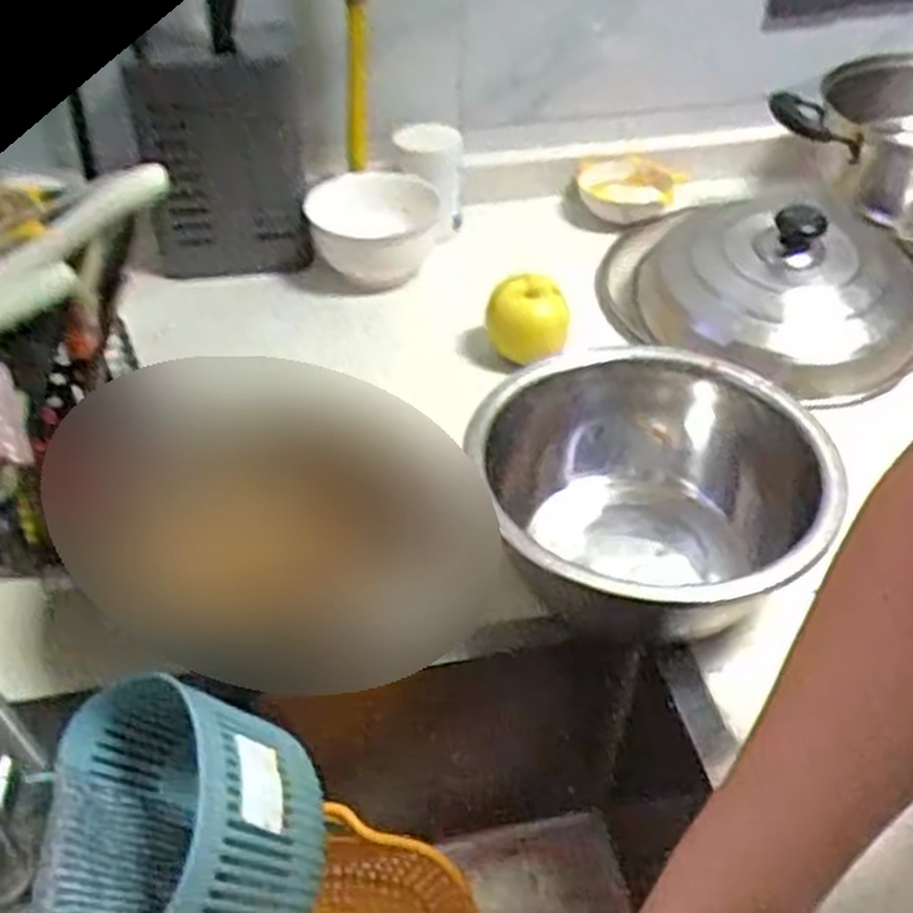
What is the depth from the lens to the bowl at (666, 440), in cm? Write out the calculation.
Edge pixels: (464, 449), (847, 491)
Real size parallel to the image plane ≈ 26.2 cm
Apparent size = √((847 − 464)² + (491 − 449)²) = 385 px
Focal length ≈ 980 px
Depth = focal length × real size / apparent size = 980 × 26.2 / 385 = 66.7 cm
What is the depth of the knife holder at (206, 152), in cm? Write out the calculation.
Edge pixels: (208, 55), (230, 275)
Real size parallel to the image plane ≈ 21.3 cm
Apparent size = √((230 − 208)² + (275 − 55)²) = 221 px
Depth = focal length × real size / apparent size = 980 × 21.3 / 221 = 94.5 cm
